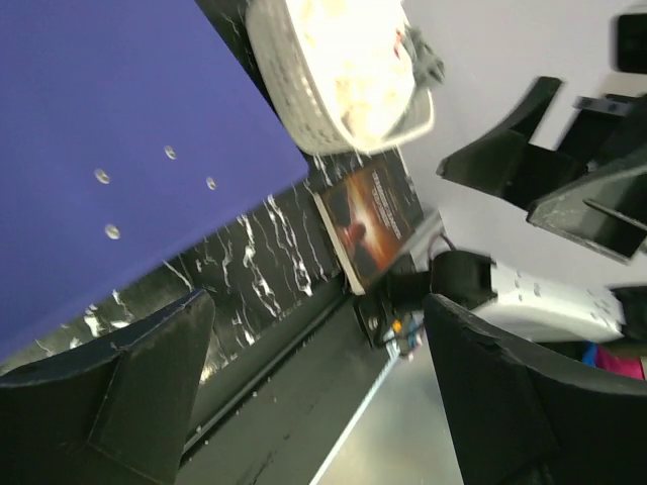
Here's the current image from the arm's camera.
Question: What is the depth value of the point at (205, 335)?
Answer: 5.5 inches

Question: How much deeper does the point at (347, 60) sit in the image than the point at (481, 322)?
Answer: 12.8 inches

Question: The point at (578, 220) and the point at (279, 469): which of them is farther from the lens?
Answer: the point at (279, 469)

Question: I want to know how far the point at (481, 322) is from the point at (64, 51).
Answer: 11.1 inches

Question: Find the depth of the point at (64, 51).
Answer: 9.5 inches

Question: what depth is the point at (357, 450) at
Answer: 18.8 inches

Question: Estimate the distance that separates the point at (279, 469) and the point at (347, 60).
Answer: 16.9 inches

